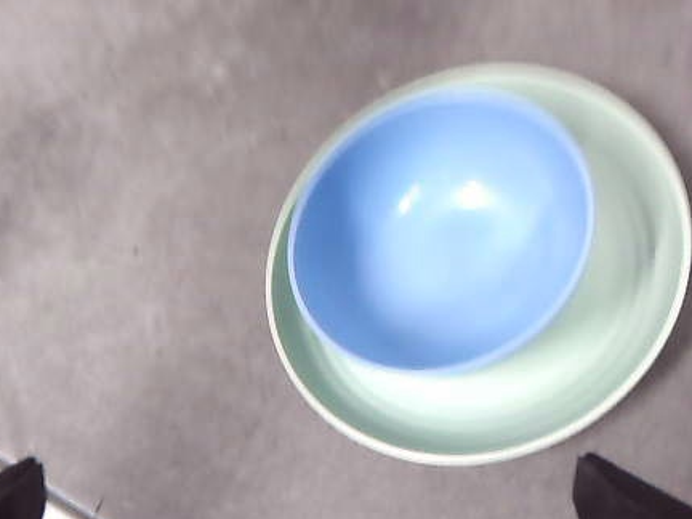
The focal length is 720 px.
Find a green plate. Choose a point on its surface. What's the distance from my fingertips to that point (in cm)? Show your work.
Where the fingertips would meet: pixel (314, 478), depth: about 12.3 cm
Green plate: pixel (505, 410), depth: about 32.5 cm
Ahead = object depth - fingertip depth = 32.5 - 12.3 = 20.2 cm
Right of the fingertips: about 8.7 cm
Down from the fingertips: about 1.8 cm
Straight-line distance = sqrt(ahead^2 + right^2 + down^2) = sqrt(20.2^2 + 8.7^2 + 1.8^2) = 22.1 cm
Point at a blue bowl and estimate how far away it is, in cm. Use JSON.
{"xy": [441, 234], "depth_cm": 37.6}
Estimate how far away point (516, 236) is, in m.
0.357
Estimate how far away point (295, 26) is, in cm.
46.6
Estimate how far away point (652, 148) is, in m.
0.316
